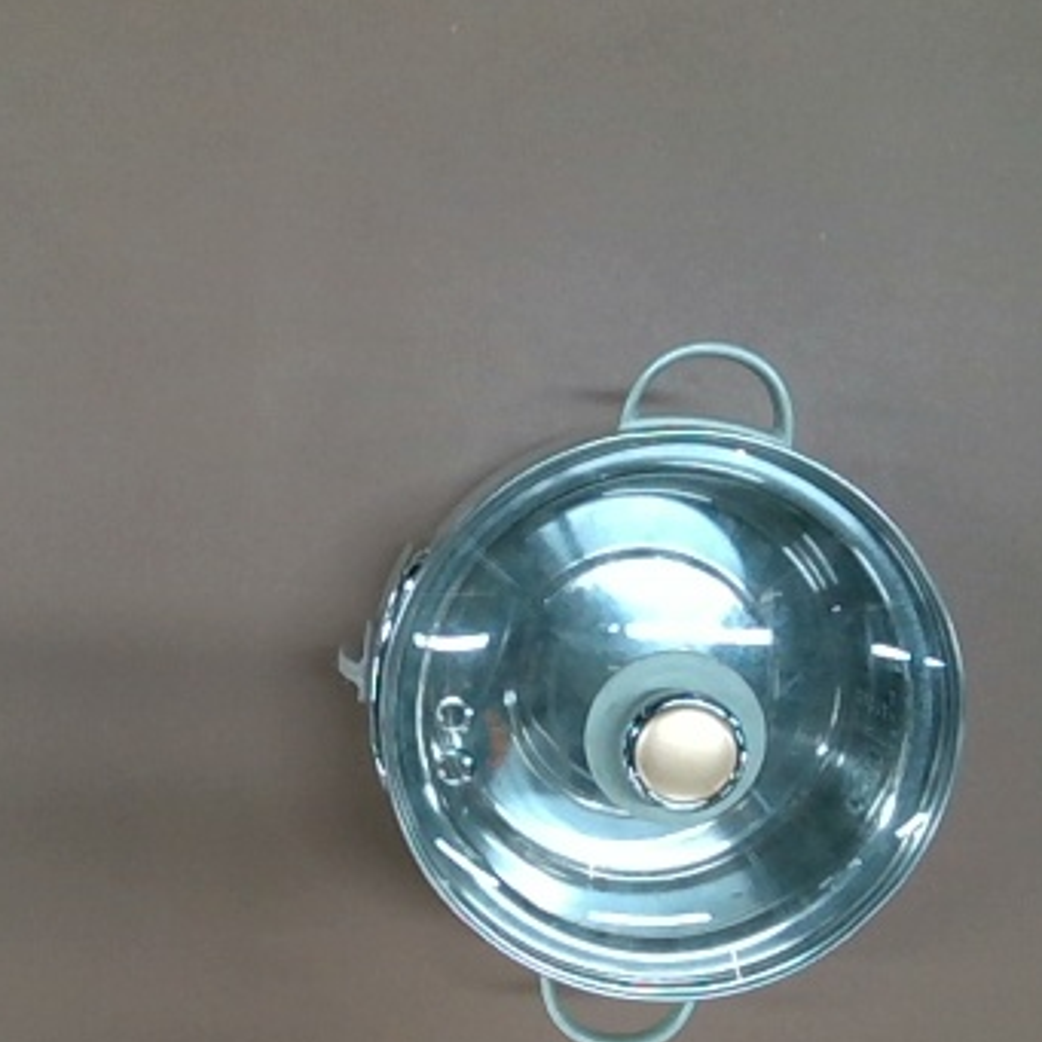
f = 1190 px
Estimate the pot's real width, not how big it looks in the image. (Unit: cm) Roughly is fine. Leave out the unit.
24

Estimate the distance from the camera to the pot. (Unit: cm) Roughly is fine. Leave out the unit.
45

